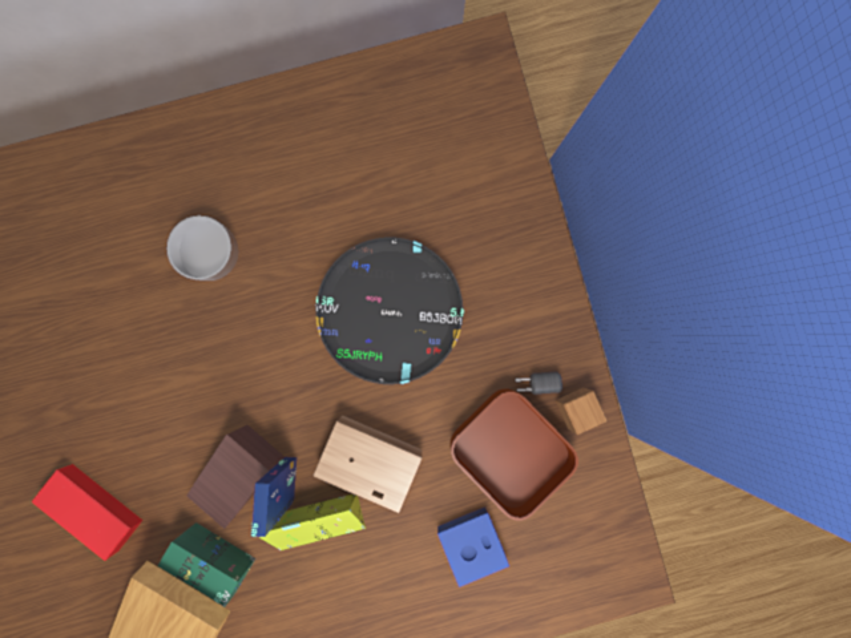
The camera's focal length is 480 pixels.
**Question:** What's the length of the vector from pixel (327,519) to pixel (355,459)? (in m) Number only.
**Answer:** 0.07

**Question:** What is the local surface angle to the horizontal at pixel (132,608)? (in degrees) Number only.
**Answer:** 24

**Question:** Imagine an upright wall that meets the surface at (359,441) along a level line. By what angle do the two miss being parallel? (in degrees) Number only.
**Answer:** 89

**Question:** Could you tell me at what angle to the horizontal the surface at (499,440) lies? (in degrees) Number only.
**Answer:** 0

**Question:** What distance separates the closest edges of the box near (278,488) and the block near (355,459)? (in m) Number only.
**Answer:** 0.03

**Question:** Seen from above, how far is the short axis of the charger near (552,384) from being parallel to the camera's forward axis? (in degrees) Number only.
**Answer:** 4

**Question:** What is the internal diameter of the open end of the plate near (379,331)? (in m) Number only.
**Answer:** 0.18

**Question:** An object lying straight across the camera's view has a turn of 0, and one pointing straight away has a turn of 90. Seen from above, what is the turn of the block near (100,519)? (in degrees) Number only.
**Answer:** 38

